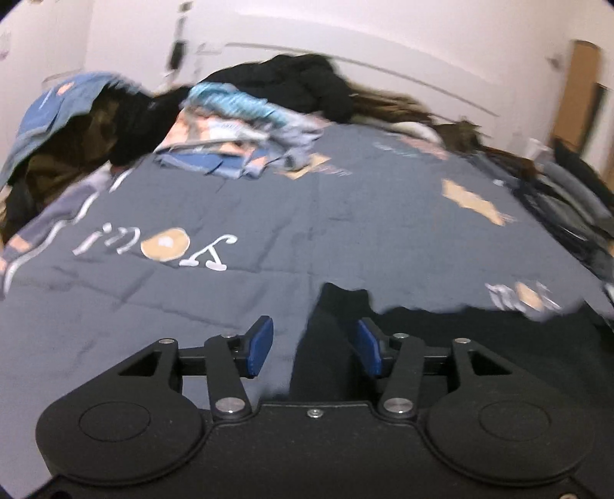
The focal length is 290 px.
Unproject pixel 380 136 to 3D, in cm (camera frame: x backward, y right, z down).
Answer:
(-104.9, 25.7, -45.7)

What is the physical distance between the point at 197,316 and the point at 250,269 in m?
0.084

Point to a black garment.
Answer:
[480, 338]

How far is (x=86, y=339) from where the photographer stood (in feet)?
0.614

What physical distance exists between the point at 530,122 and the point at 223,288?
2.272 meters

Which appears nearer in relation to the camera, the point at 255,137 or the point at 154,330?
the point at 154,330

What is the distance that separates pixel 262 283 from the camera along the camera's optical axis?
0.969 ft

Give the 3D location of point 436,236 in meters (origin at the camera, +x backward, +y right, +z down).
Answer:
(-0.477, 0.214, -0.030)

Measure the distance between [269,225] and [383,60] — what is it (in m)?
1.442

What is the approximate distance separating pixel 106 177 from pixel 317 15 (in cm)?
142.6

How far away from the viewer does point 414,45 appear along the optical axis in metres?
1.261

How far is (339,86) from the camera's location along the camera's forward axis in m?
1.078

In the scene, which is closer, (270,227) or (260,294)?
(260,294)

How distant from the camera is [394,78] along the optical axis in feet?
4.429

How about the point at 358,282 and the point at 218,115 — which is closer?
the point at 358,282

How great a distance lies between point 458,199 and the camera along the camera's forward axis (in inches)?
27.32

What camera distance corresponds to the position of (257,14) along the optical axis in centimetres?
114.2

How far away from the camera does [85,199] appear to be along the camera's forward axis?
1.149ft
